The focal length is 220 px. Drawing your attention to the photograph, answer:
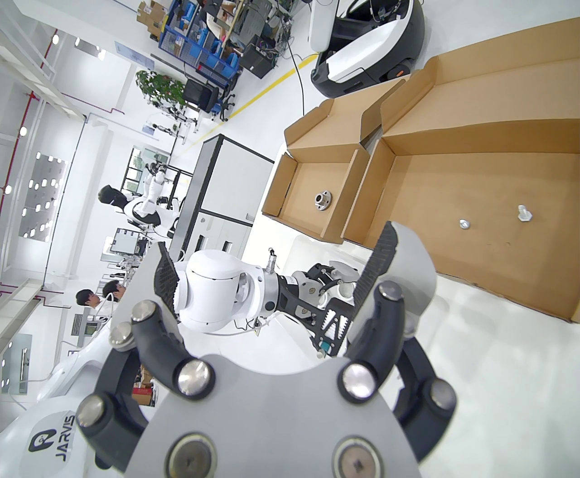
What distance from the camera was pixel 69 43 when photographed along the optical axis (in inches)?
159.35

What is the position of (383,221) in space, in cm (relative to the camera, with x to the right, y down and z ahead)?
(21.2, -2.3, 43.5)

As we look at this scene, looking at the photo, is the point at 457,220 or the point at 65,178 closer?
the point at 457,220

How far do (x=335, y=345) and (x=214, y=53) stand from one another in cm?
541.0

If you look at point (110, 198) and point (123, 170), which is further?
point (123, 170)

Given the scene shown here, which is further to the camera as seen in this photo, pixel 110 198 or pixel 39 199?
pixel 39 199

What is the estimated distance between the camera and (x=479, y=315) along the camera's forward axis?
28.3 centimetres

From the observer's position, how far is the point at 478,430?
9.70 inches

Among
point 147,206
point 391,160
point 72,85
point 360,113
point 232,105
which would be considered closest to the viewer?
point 391,160

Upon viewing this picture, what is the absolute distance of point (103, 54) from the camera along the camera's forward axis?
4.46 meters

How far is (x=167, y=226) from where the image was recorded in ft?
7.14

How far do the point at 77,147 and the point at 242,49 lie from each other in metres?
4.45

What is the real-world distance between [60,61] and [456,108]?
276.80 inches

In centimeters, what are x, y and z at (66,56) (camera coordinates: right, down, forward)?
(-446.1, -375.4, 412.9)

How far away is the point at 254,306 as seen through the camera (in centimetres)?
31.0

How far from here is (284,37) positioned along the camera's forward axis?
2.99 metres

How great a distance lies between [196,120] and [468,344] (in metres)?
5.29

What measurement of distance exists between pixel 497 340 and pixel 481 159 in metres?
0.27

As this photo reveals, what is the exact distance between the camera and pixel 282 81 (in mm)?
2700

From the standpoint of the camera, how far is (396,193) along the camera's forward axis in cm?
42.8

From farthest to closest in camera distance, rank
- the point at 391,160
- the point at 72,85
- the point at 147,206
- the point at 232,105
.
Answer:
the point at 72,85 → the point at 232,105 → the point at 147,206 → the point at 391,160

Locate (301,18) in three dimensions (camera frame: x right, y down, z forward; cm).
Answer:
(30.6, -284.9, 270.3)

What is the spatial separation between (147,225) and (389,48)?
92.53 inches
